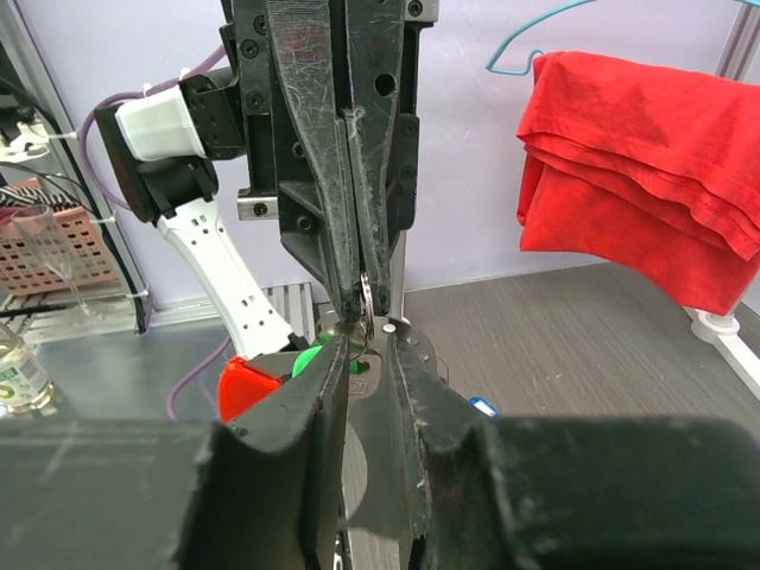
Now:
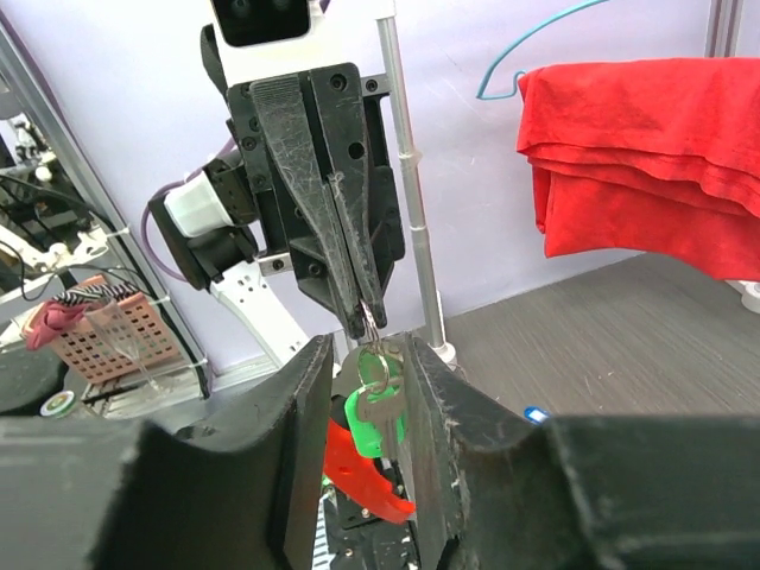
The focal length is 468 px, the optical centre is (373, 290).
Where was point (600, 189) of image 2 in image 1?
[589, 192]
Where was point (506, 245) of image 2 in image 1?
[480, 228]
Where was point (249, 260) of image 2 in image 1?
[208, 199]
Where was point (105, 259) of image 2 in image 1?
[43, 163]
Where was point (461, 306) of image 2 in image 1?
[423, 282]
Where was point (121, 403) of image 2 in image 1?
[45, 322]
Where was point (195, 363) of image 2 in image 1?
[134, 294]
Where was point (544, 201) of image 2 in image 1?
[530, 192]
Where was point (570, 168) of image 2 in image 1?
[566, 164]
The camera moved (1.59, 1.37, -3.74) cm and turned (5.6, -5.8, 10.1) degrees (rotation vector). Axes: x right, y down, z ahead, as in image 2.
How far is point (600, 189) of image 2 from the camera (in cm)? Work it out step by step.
Match in image 1: (589, 192)
Lens distortion: small
Without the rotation = (589, 192) rotated by (-5.6, 5.8, -10.1) degrees = (627, 193)
Disparity in x = 627 - 600 = 27 px
Pixels from centre = 627 - 373 = 254 px
Depth = (focal length · move right - pixels from centre · move ahead) / disparity = (468 · 1.59 - 254 · (-3.74)) / 27 = (744.12 - (-949.96)) / 27 = 1694.08 / 27 = 62.7 cm
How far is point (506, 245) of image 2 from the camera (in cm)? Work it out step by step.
Match in image 1: (480, 228)
Lens distortion: small
Without the rotation = (480, 228) rotated by (-5.6, 5.8, -10.1) degrees = (521, 251)
Disparity in x = 521 - 506 = 15 px
Pixels from centre = 521 - 373 = 148 px
Depth = (focal length · move right - pixels from centre · move ahead) / disparity = (468 · 1.59 - 148 · (-3.74)) / 15 = (744.12 - (-553.52)) / 15 = 1297.64 / 15 = 86.5 cm
